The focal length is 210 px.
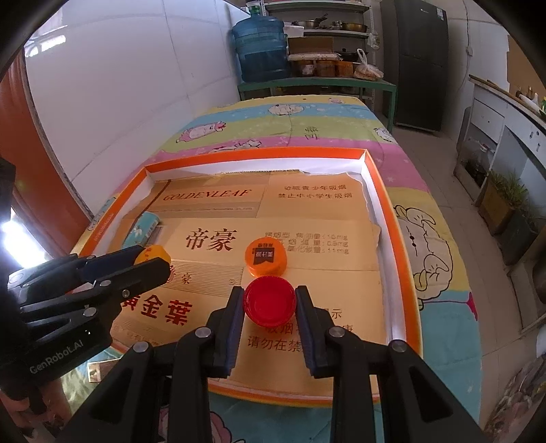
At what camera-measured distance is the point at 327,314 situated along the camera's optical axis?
9.3 cm

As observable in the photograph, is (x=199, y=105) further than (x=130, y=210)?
Yes

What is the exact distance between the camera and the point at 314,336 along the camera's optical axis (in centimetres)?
7.7

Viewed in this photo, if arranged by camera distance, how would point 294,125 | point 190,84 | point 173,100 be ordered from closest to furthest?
1. point 294,125
2. point 173,100
3. point 190,84

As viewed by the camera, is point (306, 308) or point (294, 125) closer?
point (306, 308)

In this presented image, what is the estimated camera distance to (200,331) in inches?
3.03

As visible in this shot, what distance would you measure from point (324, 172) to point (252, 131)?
0.651 feet

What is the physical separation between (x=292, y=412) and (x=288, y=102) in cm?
61.6

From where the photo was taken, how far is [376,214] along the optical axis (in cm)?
16.7

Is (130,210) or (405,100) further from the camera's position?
(405,100)

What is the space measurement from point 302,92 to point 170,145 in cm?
148.8

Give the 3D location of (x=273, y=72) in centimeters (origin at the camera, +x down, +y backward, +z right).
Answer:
(-82.8, -80.6, 1.2)

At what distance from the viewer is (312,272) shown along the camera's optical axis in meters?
0.147

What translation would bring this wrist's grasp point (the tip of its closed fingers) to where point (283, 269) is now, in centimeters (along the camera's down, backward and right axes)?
(-1.5, -1.7, 0.8)

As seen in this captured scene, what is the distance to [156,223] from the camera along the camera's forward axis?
0.194m

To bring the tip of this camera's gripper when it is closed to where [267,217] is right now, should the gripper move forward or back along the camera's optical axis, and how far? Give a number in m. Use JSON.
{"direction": "forward", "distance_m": 0.057}

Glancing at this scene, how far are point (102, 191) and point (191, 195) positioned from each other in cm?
22.0

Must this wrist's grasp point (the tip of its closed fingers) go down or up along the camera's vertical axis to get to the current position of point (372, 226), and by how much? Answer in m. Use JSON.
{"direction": "up", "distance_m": 0.047}

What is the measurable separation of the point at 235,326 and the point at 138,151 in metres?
0.445

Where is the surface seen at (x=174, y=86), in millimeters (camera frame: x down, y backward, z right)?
(-422, -423, -268)

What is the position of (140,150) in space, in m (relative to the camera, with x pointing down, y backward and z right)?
(-0.193, -0.363, -0.284)

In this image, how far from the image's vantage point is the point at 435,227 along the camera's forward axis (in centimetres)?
15.9

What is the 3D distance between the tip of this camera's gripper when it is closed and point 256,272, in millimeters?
21

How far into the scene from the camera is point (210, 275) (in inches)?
6.13

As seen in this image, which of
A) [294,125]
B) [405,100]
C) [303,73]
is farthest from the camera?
[405,100]

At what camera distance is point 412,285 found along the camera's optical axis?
0.098 metres

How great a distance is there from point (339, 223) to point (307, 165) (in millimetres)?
90
